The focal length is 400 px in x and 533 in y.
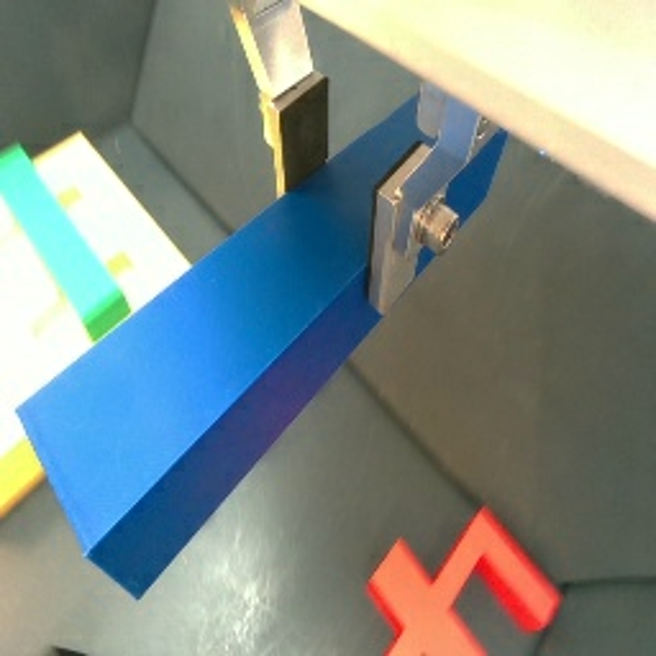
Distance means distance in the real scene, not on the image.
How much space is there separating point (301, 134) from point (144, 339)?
7.2 cm

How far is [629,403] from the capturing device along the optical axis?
0.282 m

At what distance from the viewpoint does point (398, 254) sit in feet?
0.387

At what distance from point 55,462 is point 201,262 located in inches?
2.22

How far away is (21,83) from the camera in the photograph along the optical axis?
1.512ft

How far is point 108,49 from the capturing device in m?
0.511

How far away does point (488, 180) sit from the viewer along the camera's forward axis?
0.188 metres

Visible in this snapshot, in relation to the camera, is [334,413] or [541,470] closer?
[541,470]

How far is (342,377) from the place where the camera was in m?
0.398

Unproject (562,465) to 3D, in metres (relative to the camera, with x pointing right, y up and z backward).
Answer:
(0.187, -0.080, -0.307)

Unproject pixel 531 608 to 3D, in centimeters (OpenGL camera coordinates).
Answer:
(15.2, -15.2, -28.5)

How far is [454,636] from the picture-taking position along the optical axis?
27.5 cm

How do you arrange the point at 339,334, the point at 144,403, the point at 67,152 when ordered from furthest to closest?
the point at 67,152
the point at 339,334
the point at 144,403

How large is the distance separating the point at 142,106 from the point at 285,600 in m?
0.504

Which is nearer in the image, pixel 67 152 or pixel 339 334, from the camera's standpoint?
pixel 339 334

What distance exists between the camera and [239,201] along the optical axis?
0.461 m

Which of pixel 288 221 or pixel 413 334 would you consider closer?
pixel 288 221

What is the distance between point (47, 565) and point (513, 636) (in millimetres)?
365

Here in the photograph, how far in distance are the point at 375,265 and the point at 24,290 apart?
1.233 ft

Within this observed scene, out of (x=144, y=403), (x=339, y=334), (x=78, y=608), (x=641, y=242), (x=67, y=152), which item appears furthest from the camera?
(x=67, y=152)

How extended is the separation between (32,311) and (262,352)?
0.344m

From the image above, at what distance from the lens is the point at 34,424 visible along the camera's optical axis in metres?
0.096

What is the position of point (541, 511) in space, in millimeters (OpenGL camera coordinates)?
(176, -110, -316)
